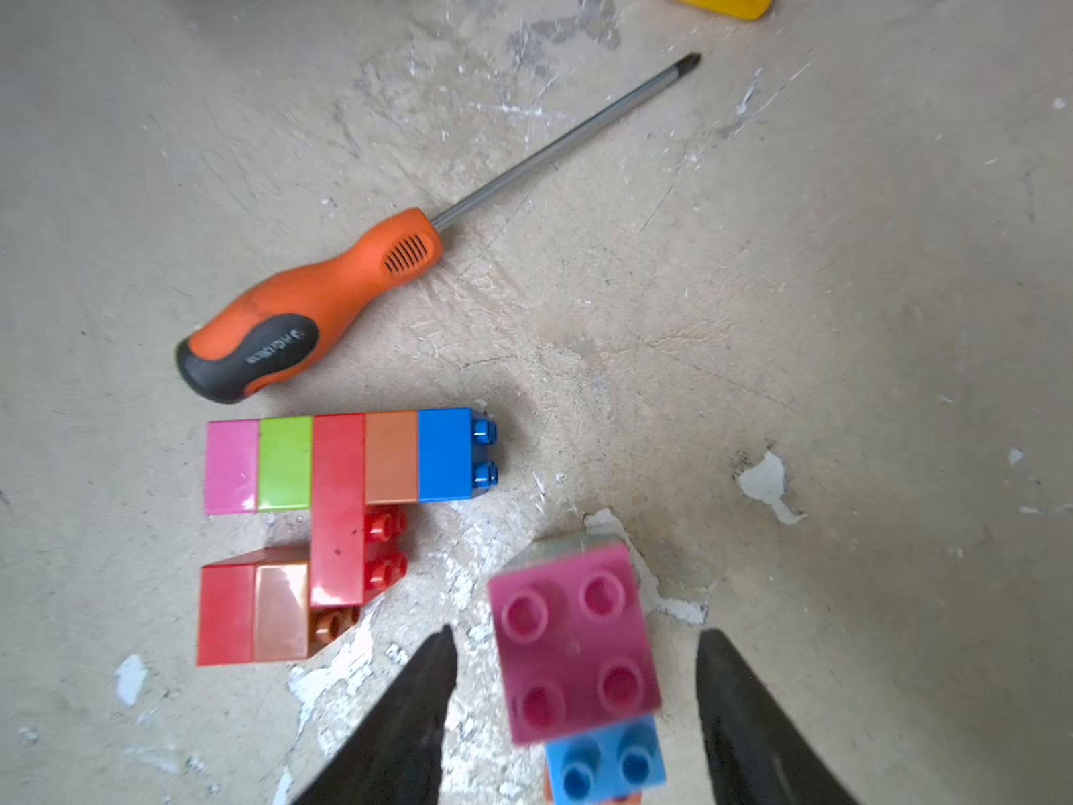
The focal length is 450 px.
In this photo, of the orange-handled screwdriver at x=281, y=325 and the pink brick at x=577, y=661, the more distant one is the orange-handled screwdriver.
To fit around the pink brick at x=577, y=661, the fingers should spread 3.0 centimetres.
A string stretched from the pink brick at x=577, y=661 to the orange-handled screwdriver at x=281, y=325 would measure 15.5 centimetres.
